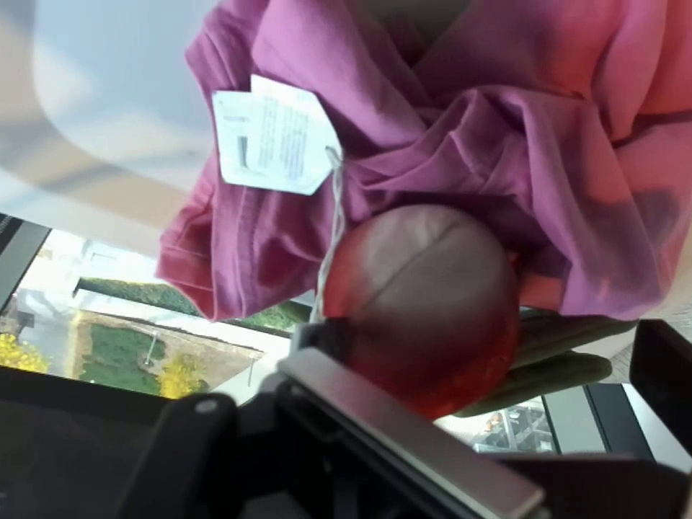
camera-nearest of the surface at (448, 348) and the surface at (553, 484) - the surface at (553, 484)
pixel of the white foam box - no white foam box in view
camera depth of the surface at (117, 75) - 20 centimetres
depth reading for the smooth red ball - 17 centimetres
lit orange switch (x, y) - no lit orange switch in this image
